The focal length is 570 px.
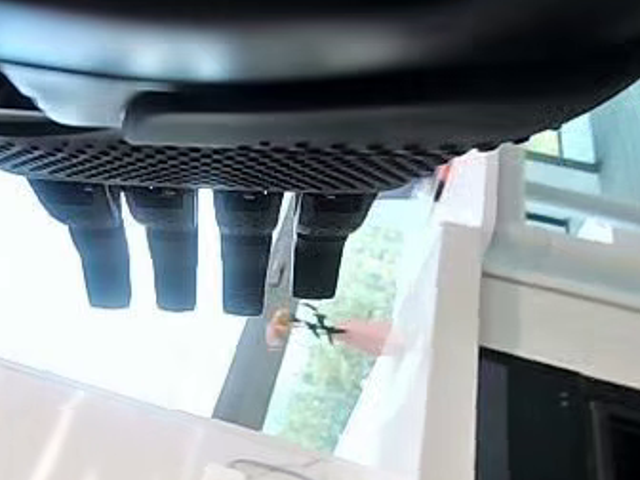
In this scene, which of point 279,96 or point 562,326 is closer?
point 279,96

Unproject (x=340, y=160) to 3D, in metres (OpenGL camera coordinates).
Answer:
(0.002, 0.011, -0.082)

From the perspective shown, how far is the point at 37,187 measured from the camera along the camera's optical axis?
0.100 meters

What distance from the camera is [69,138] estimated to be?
73 mm

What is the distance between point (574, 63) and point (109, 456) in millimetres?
727

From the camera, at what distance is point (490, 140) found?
7.0 centimetres

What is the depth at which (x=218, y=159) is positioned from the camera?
0.079m

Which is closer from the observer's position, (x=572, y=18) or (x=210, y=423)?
(x=572, y=18)

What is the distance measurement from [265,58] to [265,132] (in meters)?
0.011

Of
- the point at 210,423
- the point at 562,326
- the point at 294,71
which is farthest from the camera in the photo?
the point at 210,423

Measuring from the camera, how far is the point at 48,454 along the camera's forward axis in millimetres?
653

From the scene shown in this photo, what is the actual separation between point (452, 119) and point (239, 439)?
2.304 feet

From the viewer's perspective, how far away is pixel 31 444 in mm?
657

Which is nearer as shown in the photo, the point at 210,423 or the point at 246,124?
the point at 246,124

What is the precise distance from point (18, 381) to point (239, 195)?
2.365ft

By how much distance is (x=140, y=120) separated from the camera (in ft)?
0.197

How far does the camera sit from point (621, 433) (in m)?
0.464

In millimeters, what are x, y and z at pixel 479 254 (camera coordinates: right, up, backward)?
(120, -13, -470)

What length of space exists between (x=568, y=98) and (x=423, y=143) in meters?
0.015

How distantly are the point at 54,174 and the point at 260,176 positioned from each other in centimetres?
3.2

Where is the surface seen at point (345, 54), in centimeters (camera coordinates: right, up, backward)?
(0.2, 1.7, -5.6)

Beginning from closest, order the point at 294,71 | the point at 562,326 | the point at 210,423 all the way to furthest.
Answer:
the point at 294,71, the point at 562,326, the point at 210,423

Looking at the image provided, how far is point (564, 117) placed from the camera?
0.068 meters
